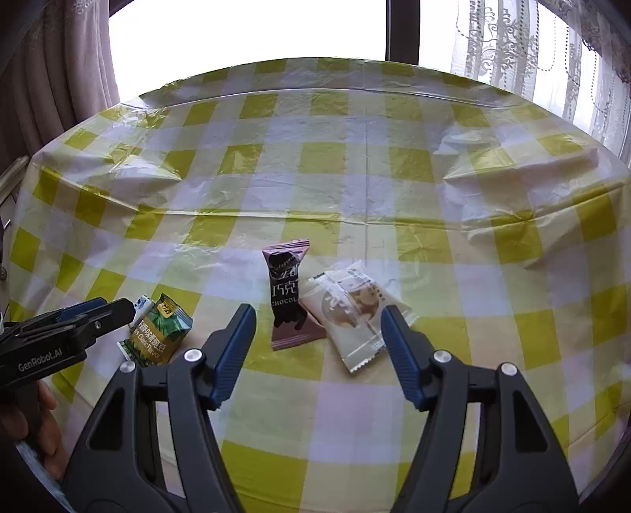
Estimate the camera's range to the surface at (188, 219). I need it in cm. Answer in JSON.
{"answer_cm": 26.1}
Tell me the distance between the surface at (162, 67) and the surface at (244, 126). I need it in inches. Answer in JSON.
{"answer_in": 20.5}
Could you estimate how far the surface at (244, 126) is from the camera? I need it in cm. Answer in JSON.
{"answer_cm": 32.5}
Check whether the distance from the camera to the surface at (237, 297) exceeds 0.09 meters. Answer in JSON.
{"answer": true}
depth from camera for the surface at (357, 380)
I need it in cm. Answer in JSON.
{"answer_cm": 14.2}
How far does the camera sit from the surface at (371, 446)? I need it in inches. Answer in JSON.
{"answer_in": 4.3}
